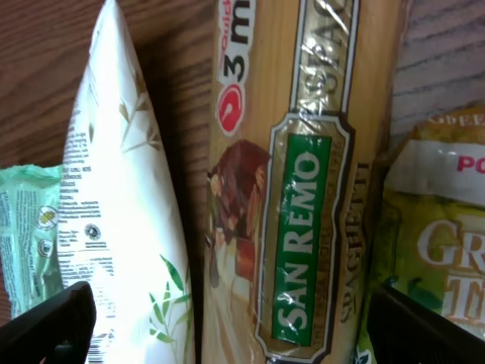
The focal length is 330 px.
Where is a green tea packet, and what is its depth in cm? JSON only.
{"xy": [475, 233], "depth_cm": 9.7}
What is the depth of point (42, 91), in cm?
21.7
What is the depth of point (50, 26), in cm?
21.0
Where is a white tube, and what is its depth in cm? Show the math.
Location: (126, 203)
Opposite edges: (59, 197), (170, 178)
Apparent size = √((170 - 59)² + (197 - 178)²) = 113 px
True size ≈ 5.4 cm
Distance from the camera = focal length × true size / apparent size = 330 × 5.4 / 113 = 15.8 cm
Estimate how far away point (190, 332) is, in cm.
15.6
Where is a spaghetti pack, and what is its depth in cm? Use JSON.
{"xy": [303, 182], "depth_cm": 10.0}
